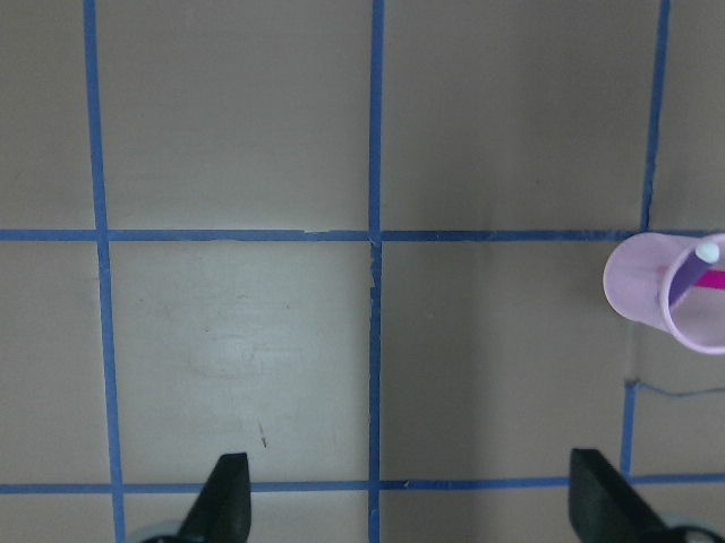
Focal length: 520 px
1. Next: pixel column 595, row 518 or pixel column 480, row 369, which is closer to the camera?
Pixel column 595, row 518
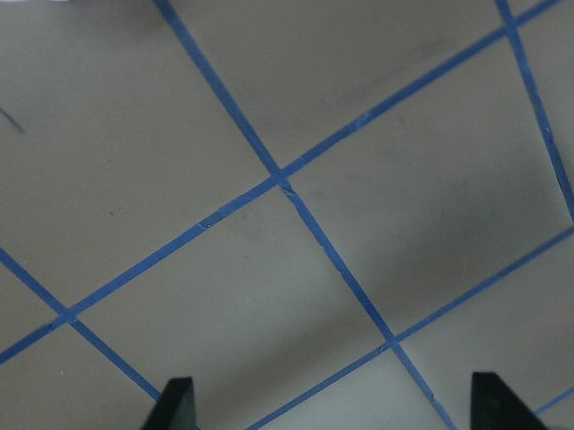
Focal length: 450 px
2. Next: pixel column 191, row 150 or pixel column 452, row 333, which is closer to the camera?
Pixel column 191, row 150
